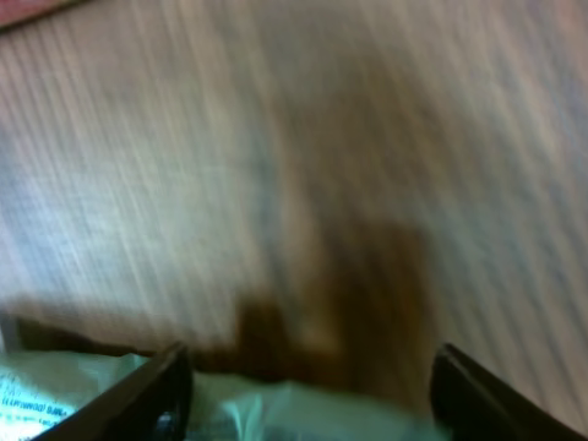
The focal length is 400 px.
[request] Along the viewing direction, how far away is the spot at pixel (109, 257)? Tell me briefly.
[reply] The spot at pixel (109, 257) appears at a camera distance of 11.2 cm.
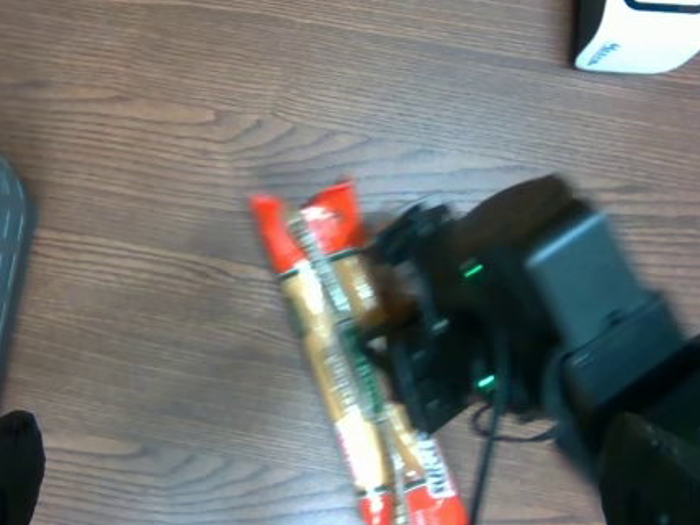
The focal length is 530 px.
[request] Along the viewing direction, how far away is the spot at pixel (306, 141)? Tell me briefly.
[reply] The spot at pixel (306, 141) appears at a camera distance of 44.8 cm.
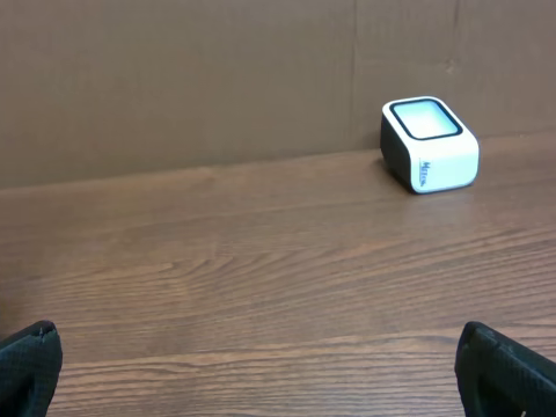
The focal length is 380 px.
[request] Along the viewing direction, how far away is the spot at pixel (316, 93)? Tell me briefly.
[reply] The spot at pixel (316, 93) appears at a camera distance of 58.8 cm.
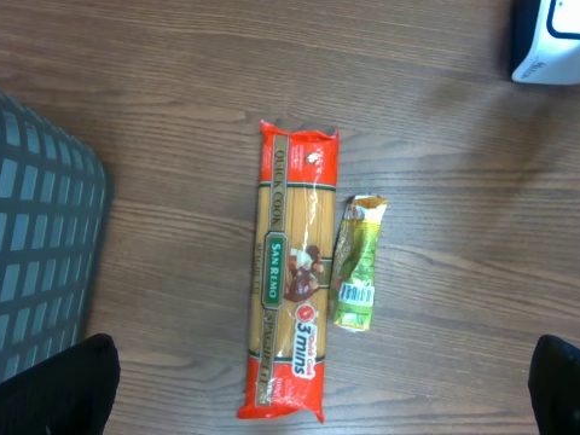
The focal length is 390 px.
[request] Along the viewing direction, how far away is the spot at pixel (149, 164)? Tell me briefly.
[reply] The spot at pixel (149, 164) appears at a camera distance of 45.6 cm.
